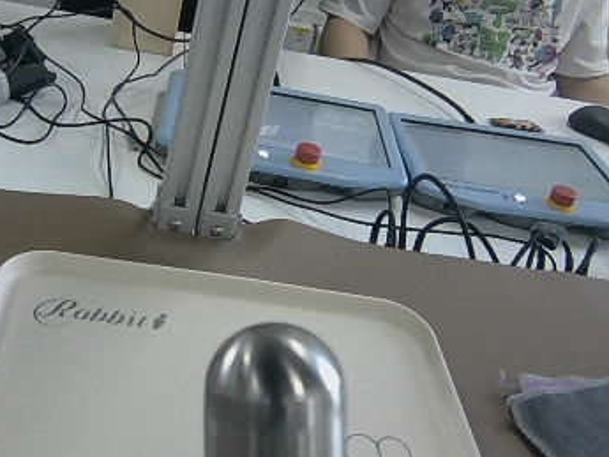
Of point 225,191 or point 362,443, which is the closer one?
point 362,443

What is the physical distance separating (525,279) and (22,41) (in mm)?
663

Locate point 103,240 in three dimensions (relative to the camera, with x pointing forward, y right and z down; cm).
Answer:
(60.5, -15.0, 1.0)

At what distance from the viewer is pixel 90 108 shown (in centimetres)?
100.9

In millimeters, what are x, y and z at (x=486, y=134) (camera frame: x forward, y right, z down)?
(1159, 249, -130)

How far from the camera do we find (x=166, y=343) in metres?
0.534

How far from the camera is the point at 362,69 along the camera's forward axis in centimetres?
134.0

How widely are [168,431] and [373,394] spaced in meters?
0.142

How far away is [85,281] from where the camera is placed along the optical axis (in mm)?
563

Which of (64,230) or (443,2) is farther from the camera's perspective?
(443,2)

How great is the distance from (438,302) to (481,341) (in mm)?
45

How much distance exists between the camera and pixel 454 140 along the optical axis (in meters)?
1.118

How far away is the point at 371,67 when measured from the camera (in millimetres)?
1360

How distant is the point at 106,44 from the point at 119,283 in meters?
0.703

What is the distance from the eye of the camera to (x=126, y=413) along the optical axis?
47.6 cm

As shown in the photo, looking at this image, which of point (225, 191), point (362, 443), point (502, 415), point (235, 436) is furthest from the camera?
point (225, 191)

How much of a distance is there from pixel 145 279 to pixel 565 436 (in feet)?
0.964

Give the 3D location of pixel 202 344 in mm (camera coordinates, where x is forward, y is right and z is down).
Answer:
(542, -67, 76)

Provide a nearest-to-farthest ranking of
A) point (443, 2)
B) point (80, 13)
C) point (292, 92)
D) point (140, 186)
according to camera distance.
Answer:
1. point (140, 186)
2. point (292, 92)
3. point (80, 13)
4. point (443, 2)

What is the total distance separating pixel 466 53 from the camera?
5.323 feet

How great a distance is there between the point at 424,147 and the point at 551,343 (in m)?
0.473

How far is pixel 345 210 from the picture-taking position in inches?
36.90

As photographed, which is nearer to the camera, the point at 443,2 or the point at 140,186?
the point at 140,186
